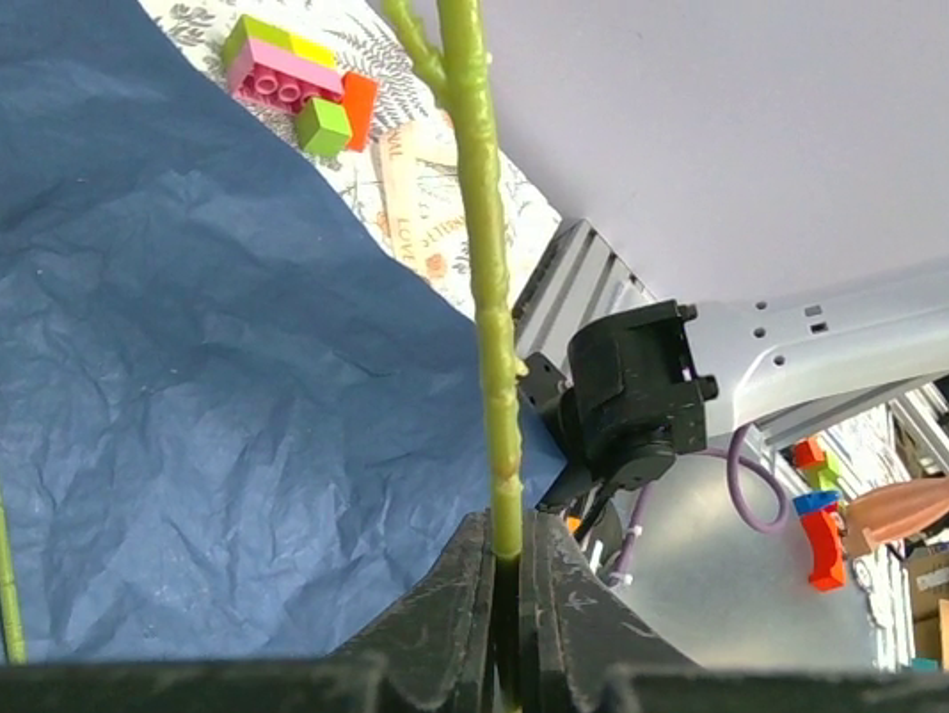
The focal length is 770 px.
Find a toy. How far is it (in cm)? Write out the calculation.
Pixel: (324, 132)
Edges: (323, 98), (323, 155)
Apparent span = 155 - 98 = 57 px
Actual span ~ 3.5 cm
Distance from the camera = focal length * actual span / apparent span = 770 * 3.5 / 57 = 47.3 cm
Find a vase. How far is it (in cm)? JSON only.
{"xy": [900, 507], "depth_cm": 80.9}
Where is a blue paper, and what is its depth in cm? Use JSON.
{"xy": [224, 368], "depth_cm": 38.2}
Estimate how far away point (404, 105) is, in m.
0.602
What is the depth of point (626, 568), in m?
0.542
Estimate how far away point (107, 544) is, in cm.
31.4
